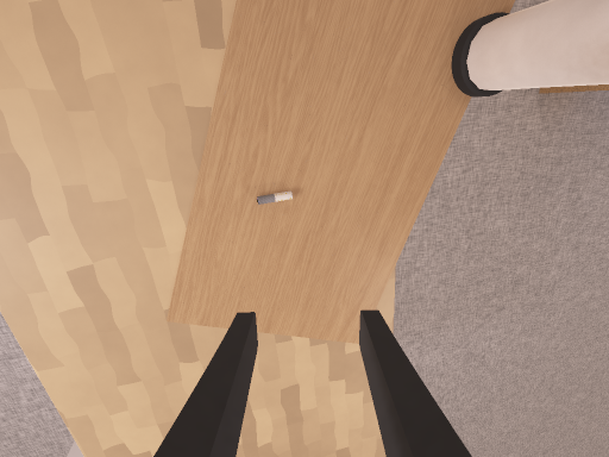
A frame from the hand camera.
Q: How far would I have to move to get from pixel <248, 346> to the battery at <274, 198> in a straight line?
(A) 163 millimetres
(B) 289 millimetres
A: B
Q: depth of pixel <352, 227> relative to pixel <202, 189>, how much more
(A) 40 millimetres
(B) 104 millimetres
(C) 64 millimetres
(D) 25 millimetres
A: C
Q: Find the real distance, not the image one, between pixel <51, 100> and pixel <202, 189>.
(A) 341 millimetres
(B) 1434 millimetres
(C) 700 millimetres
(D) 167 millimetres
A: D
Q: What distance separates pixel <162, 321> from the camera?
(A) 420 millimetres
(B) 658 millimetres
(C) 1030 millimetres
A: A
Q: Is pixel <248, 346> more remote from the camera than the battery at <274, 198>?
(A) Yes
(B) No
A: B
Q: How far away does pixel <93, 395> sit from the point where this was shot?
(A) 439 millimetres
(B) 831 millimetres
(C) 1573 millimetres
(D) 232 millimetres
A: A
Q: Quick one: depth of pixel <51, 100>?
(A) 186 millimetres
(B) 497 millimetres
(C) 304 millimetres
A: C
